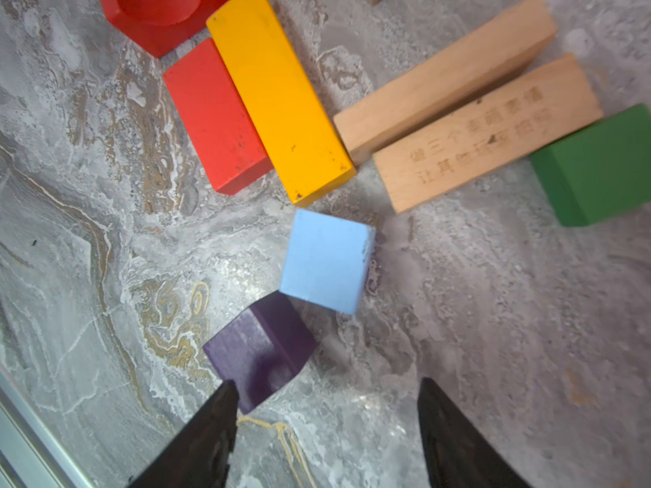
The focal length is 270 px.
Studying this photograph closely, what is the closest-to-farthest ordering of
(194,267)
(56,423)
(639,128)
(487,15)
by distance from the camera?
(639,128) → (487,15) → (194,267) → (56,423)

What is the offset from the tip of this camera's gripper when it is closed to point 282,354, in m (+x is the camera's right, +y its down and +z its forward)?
(-0.016, -0.010, 0.008)

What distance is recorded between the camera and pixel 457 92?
98 mm

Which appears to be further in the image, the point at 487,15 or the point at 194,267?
the point at 194,267

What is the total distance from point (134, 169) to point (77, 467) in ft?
0.549

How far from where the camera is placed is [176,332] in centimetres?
14.7

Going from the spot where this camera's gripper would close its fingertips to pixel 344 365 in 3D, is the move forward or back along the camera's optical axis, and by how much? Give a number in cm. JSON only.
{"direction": "forward", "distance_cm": 3.2}

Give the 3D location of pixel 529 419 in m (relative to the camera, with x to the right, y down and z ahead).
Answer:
(0.083, 0.066, 0.113)

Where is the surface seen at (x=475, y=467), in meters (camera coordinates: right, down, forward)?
(0.034, 0.047, 0.064)

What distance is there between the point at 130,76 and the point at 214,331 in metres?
0.140

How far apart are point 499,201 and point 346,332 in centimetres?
8.4

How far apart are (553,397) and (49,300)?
0.266 m

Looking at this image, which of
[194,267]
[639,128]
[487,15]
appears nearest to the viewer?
[639,128]

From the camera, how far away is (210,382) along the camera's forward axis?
14.4 centimetres

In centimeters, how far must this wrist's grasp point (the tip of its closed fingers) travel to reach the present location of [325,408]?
4.2

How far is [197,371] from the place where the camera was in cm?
14.5

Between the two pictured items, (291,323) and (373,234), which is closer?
(373,234)

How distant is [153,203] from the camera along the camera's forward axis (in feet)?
0.488

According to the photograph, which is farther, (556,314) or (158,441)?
(158,441)

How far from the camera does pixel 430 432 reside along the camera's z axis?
0.092 metres

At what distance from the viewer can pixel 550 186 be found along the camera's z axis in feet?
0.345

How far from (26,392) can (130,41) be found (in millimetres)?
208

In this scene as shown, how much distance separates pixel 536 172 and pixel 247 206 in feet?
0.415

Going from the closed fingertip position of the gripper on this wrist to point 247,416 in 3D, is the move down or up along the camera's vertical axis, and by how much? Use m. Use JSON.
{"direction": "down", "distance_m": 0.032}

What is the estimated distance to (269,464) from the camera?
0.451ft

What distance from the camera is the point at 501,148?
0.328 feet

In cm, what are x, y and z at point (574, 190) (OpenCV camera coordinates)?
(8.6, -1.7, 9.5)
